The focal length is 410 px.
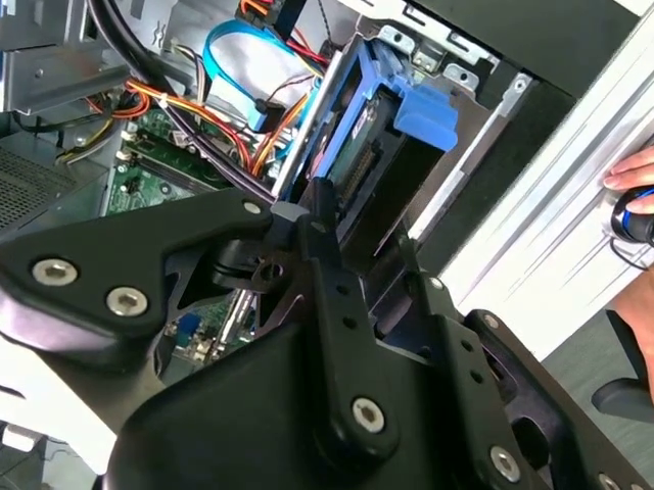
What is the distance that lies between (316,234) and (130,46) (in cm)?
20.8

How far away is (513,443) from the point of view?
0.239 ft

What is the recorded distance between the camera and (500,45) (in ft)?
0.55

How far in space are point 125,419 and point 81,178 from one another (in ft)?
1.23

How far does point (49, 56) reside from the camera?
0.750 ft

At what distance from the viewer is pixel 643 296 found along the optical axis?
0.50 metres

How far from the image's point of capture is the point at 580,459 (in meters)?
0.08

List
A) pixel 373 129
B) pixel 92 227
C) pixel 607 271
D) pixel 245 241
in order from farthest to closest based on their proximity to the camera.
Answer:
pixel 607 271 → pixel 373 129 → pixel 245 241 → pixel 92 227

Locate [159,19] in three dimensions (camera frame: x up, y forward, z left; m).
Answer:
(0.154, 0.277, 0.115)

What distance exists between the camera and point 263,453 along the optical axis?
59 millimetres

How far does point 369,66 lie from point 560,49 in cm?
8.1

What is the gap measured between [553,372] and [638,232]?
60.04 inches

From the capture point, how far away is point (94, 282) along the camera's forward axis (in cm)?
6.7

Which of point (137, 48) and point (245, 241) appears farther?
point (137, 48)

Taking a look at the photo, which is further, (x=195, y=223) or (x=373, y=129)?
(x=373, y=129)

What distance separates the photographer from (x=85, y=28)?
9.75 inches

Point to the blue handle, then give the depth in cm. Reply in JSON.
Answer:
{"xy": [425, 115], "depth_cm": 12.0}

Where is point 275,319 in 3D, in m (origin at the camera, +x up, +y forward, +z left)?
(-0.019, 0.103, 0.013)
